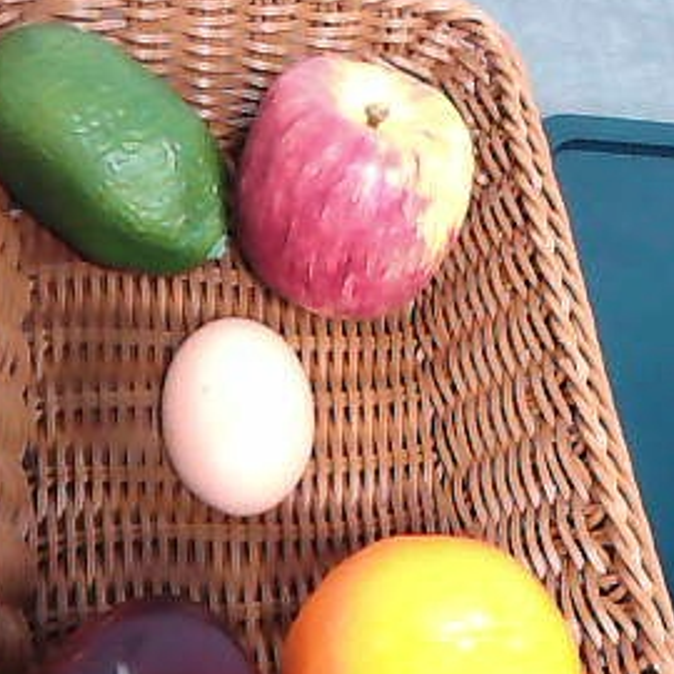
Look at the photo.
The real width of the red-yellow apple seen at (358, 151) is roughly 6.6 centimeters.
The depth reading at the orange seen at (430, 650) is 27.7 centimeters.
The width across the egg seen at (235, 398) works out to 4.2 centimeters.
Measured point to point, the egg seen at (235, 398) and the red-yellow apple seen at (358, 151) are 7.8 centimeters apart.
